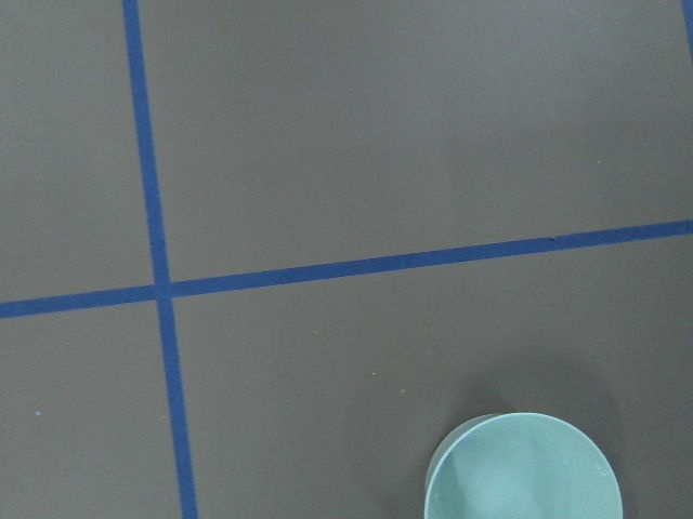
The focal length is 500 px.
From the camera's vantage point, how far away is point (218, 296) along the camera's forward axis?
1.067ft

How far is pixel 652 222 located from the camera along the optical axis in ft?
1.16

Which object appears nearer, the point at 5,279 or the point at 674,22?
the point at 5,279

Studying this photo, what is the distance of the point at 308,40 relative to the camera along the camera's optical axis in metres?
0.34

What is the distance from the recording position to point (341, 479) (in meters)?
0.33

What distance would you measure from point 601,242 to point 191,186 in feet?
0.92

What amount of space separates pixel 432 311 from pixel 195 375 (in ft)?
0.53

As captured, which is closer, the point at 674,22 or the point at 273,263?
the point at 273,263

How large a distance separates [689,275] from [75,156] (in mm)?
424

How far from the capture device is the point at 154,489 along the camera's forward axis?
31.8 centimetres

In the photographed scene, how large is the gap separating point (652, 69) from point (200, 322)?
0.36 metres

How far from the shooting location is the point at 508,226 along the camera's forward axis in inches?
13.52

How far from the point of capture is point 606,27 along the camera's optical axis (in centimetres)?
35.4

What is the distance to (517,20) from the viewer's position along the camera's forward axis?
0.35 metres

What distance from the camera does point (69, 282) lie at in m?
0.32

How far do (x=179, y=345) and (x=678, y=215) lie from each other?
13.93 inches

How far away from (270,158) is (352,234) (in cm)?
7.4

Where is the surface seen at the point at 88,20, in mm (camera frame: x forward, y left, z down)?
(326, 168, -158)

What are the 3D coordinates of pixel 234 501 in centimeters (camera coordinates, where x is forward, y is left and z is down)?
(32.1, 7.2, 15.3)

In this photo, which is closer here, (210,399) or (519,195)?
(210,399)

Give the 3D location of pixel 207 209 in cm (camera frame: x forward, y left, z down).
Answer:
(32.7, 9.0, -3.4)
